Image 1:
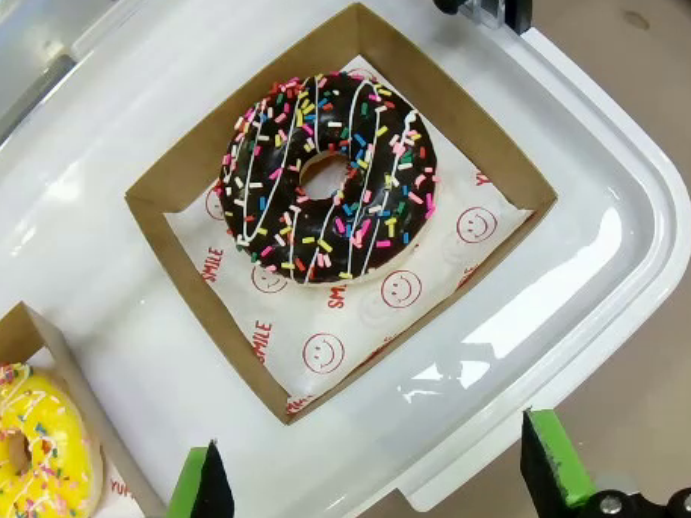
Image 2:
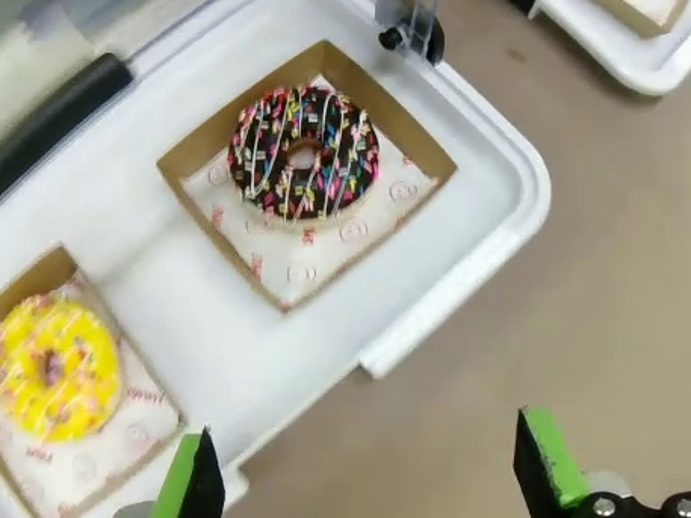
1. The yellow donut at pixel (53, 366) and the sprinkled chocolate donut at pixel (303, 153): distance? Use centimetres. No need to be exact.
20 cm.
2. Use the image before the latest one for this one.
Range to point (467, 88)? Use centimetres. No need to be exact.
24 cm.
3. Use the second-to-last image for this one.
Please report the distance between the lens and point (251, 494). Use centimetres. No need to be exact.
24 cm.
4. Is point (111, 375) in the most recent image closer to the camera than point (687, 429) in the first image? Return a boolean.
False
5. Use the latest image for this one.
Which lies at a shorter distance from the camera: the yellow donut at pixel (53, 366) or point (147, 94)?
The yellow donut at pixel (53, 366).
